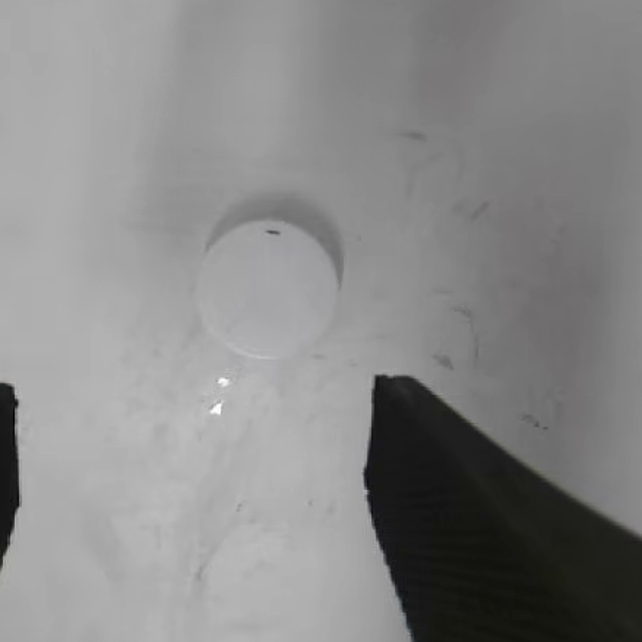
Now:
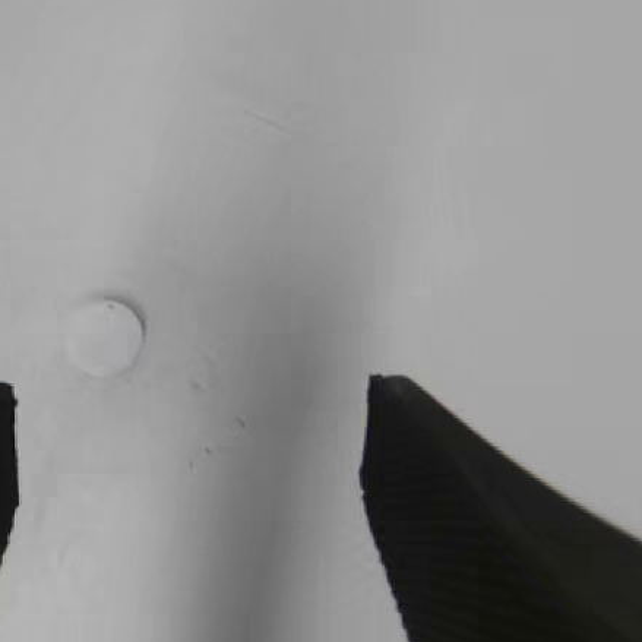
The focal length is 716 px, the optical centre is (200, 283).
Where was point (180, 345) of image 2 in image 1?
[411, 289]
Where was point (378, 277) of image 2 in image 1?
out of view
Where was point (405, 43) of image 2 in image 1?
out of view
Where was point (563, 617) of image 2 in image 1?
on the gripper
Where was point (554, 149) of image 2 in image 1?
out of view
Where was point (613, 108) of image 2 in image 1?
out of view
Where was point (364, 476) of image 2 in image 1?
on the gripper
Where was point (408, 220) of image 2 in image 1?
out of view
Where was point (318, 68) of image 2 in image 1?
out of view
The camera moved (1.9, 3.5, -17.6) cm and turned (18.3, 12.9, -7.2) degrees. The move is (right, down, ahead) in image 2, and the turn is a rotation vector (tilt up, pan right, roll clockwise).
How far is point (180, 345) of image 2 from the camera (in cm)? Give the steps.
Match in image 1: (411, 289)
Lens distortion: small
Without the rotation = (411, 289) rotated by (-18.3, -12.9, 7.2) degrees = (233, 539)
Parallax in y = 539 - 345 = 194 px
Pixels from centre = 539 - 283 = 256 px
Depth = (focal length · move down - pixels from centre · move ahead) / parallax = (716 · 3.5 - 256 · (-17.6)) / 194 = (2506 - (-4505.6)) / 194 = 7011.6 / 194 = 36.1 cm
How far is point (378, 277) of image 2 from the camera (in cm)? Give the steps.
Match in image 1: out of view, so can't triangulate
Depth ≈ 37.6 cm
